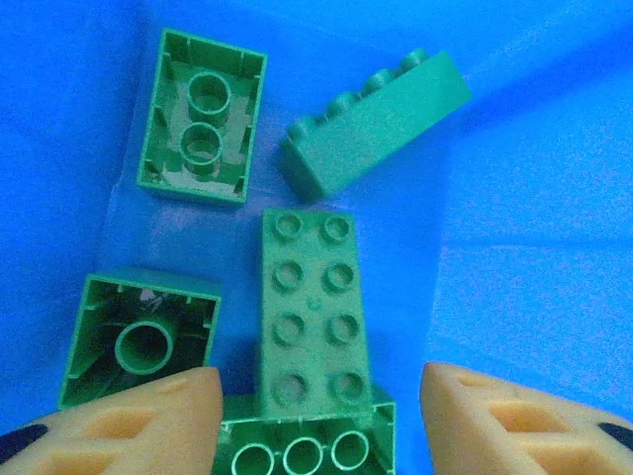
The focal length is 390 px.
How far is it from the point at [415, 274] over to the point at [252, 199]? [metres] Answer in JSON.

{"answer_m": 0.072}

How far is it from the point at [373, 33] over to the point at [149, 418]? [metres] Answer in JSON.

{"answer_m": 0.147}

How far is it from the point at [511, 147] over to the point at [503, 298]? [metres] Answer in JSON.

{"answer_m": 0.052}

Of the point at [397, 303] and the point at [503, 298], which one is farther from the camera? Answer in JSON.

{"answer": "point at [397, 303]"}

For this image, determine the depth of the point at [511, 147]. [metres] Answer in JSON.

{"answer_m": 0.134}

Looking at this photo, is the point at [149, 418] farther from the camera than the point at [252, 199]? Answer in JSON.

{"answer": false}

